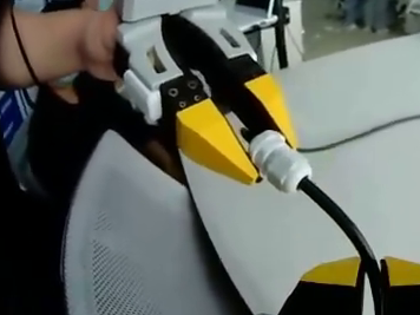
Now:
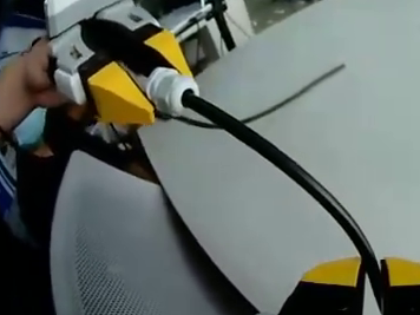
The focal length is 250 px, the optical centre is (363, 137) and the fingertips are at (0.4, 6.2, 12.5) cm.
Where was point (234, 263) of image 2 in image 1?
[248, 279]
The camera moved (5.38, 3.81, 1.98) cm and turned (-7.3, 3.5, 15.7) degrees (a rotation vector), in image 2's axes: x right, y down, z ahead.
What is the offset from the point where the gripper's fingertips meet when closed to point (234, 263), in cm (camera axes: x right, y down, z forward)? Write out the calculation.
Same point in image 1: (248, 279)
Lens distortion: too large to triangulate
Estimated depth ≈ 21.0 cm
Right of the camera ≈ -13.5 cm
Down from the camera ≈ 13.1 cm
From the fingertips = (right, down, depth) - fingertips = (-13.5, 13.1, 21.0) - (0.4, 6.2, 12.5) = (-13.9, 6.9, 8.5) cm
Between the fingers? no
